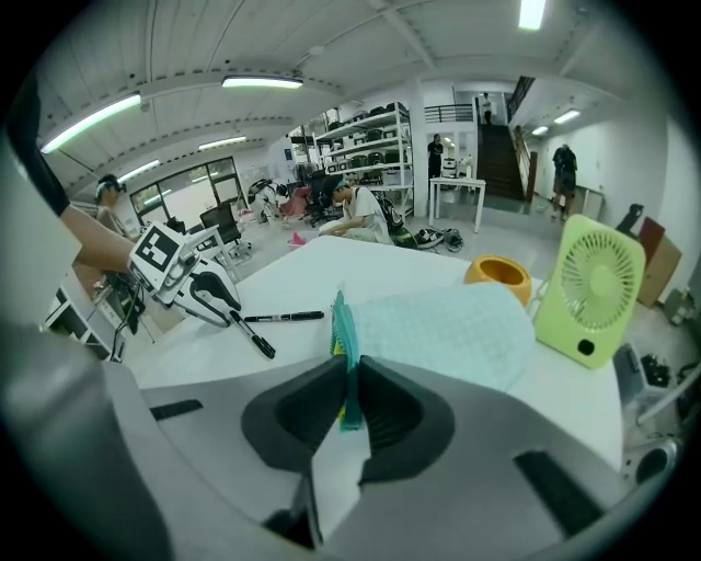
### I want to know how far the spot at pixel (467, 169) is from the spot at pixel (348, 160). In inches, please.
87.3in.

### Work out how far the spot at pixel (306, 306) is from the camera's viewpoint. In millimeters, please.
270mm.

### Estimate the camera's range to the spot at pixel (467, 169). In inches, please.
80.0in.

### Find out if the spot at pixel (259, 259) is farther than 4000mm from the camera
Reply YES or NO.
NO.

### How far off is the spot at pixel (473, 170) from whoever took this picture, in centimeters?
316.8cm.

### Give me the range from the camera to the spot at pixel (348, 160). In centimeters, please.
298.0cm.

